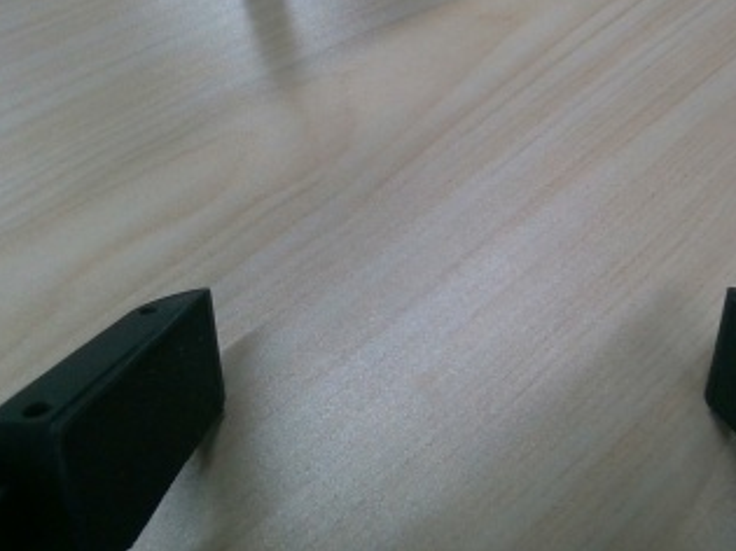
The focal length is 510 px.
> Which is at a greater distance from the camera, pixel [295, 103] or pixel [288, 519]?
pixel [295, 103]
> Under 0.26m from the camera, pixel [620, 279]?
yes
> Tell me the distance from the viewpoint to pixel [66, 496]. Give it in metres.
0.062m
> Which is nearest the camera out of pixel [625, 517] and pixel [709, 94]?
pixel [625, 517]
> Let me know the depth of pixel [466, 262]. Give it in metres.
0.133m
